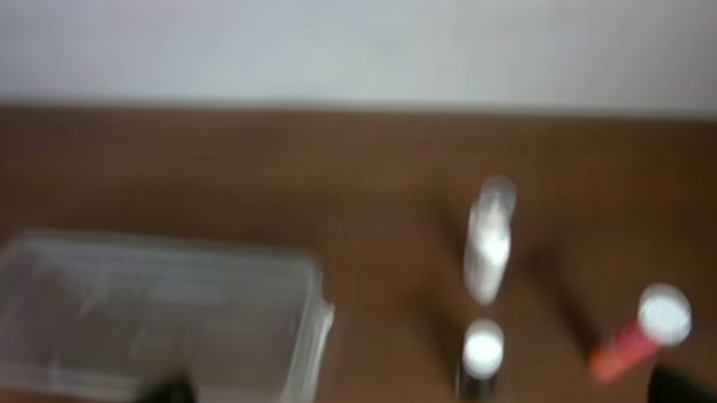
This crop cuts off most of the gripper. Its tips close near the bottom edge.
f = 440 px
With the gripper as reference, the dark bottle at pixel (482, 360) sits to the right.
From the fingertips, the distance to the orange tube at pixel (636, 338) comes to 11.7 inches.
